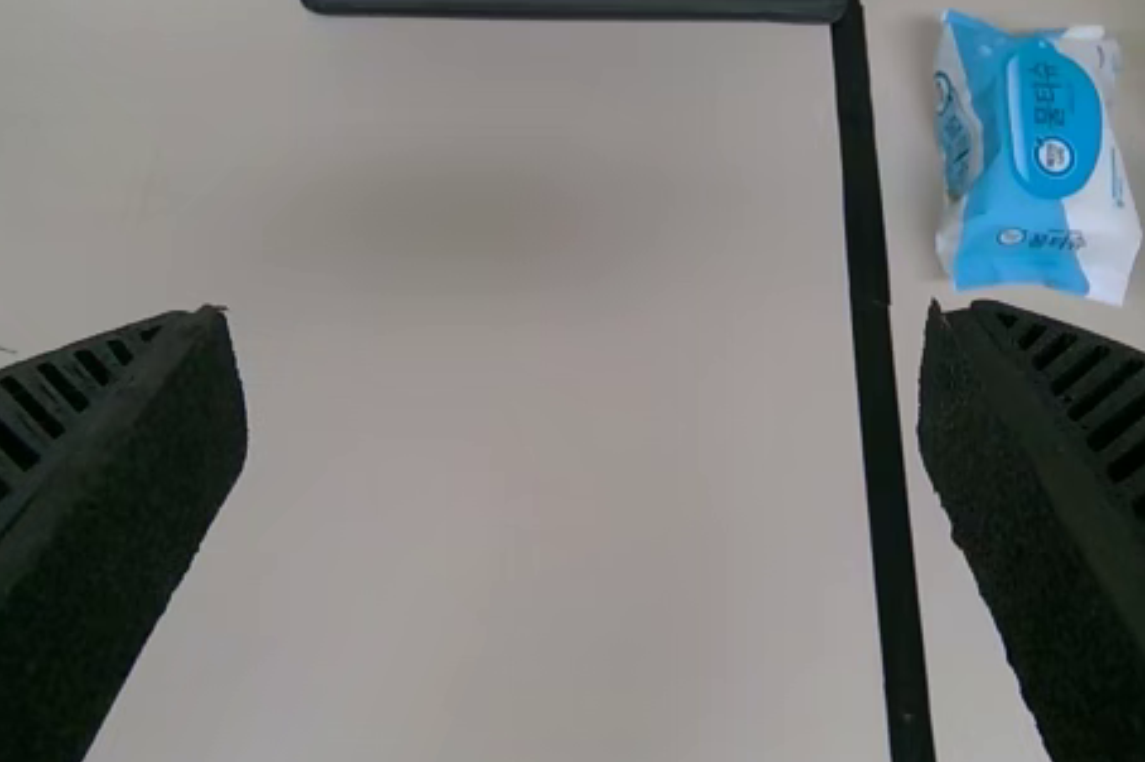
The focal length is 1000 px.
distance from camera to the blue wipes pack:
17.3 inches
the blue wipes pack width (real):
3.1 inches
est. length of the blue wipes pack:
4.7 inches
